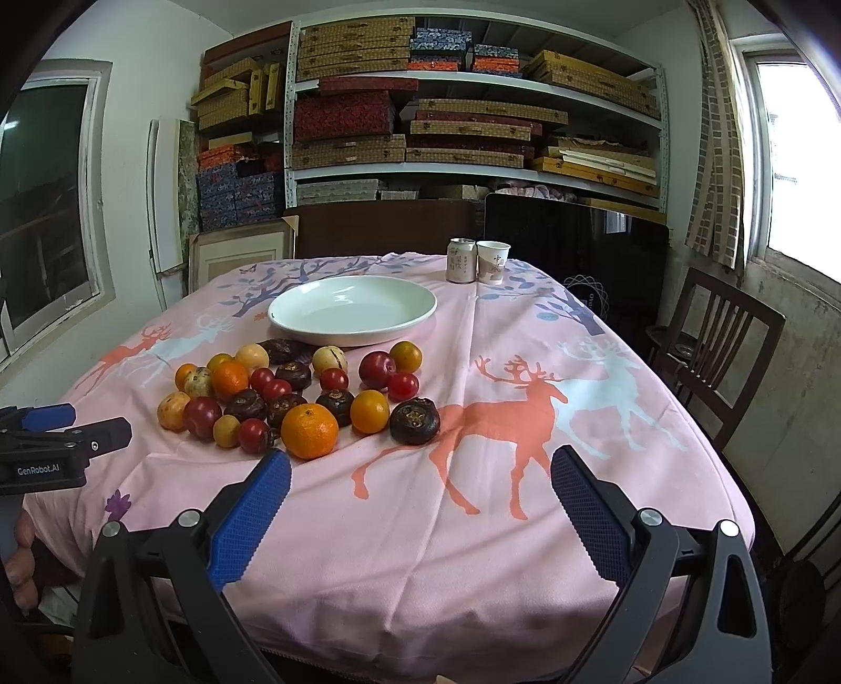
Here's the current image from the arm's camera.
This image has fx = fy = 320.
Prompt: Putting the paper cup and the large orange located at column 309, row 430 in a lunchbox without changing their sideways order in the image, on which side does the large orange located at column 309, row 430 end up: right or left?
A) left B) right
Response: A

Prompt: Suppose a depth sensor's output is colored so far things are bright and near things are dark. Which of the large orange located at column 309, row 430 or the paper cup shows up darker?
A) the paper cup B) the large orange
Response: B

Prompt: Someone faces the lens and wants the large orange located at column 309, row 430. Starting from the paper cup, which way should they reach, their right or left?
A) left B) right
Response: B

